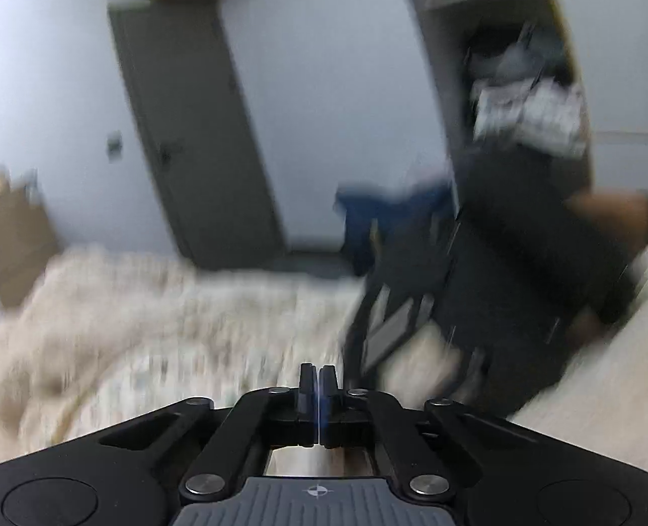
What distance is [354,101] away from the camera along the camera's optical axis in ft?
6.36

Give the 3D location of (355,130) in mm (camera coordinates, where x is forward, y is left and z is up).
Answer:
(2009, -174, 736)

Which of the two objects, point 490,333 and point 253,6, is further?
point 253,6

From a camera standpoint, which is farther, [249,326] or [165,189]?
[165,189]

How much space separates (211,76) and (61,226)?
4.584ft

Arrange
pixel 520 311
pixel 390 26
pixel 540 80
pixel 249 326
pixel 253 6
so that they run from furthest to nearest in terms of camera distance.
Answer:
pixel 253 6, pixel 390 26, pixel 540 80, pixel 249 326, pixel 520 311

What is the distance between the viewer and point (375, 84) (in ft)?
5.95

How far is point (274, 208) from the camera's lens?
8.855 feet

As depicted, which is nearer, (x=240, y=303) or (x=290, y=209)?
(x=240, y=303)

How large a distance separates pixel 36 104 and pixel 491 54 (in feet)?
7.42

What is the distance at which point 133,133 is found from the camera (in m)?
2.00

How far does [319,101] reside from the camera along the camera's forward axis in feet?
6.83

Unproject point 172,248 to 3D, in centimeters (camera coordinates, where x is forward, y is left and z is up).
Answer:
(223.0, 94.2, 9.8)

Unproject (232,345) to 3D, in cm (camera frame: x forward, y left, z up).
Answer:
(45.1, 11.3, -10.1)

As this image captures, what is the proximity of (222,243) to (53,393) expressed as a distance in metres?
2.07

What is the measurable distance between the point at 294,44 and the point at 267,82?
0.35 m

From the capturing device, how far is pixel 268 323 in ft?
1.77

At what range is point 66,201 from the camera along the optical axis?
173.6cm

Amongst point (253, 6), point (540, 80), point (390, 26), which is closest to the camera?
point (540, 80)

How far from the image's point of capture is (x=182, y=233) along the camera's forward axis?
2260 millimetres

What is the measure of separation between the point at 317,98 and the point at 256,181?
80.3 centimetres

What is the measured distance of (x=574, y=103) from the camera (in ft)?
3.02

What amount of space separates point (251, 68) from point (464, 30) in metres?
1.53
